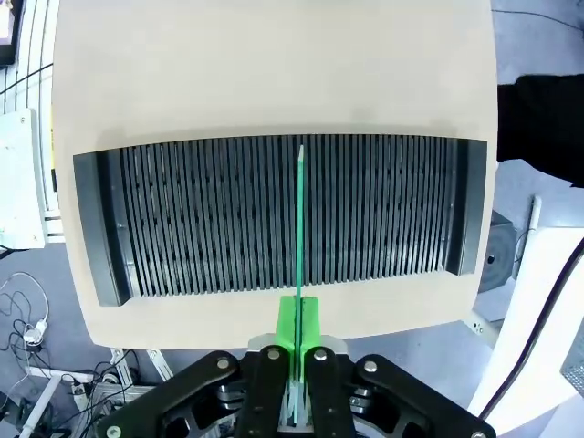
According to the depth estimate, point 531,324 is 523 millimeters from the camera.
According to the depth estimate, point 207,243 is 357 millimeters from the camera.
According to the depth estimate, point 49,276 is 1215 millimeters from the camera.
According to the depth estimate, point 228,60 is 327 millimeters from the camera.
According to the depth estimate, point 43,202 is 452 millimeters from the camera.
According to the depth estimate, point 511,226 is 1016 millimeters from the camera.
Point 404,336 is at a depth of 1573 millimeters.
